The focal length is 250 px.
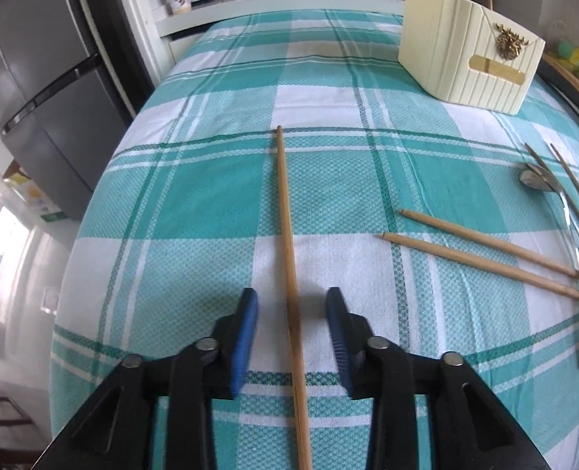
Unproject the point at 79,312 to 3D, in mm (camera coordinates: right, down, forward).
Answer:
(-148, 56, 127)

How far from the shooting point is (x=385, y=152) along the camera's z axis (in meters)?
0.17

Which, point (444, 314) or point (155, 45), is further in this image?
point (155, 45)

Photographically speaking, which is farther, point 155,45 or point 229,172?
point 155,45

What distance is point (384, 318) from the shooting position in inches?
4.65

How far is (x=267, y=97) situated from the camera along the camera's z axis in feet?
0.73

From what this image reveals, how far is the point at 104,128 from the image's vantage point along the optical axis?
628 mm

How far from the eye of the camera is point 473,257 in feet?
0.41

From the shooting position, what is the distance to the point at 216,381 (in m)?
0.07

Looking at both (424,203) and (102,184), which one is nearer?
(424,203)

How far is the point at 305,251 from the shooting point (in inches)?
5.51

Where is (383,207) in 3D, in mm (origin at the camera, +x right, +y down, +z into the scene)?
(59, -17, 151)

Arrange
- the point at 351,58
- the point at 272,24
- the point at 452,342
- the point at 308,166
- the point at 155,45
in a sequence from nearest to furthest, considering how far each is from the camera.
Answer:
the point at 452,342
the point at 308,166
the point at 351,58
the point at 272,24
the point at 155,45

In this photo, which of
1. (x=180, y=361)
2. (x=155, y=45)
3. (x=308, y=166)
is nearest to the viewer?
(x=180, y=361)

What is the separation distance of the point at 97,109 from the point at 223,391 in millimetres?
886

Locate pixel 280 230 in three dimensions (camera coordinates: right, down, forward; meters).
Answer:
(-0.005, -0.003, 0.149)

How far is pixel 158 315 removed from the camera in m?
0.13

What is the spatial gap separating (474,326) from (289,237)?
12.1cm

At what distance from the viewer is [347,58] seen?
266 millimetres

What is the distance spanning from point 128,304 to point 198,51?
0.43m

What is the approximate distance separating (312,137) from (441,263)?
0.13 m

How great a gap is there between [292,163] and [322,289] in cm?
9.2

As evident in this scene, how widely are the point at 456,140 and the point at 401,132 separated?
0.06 m
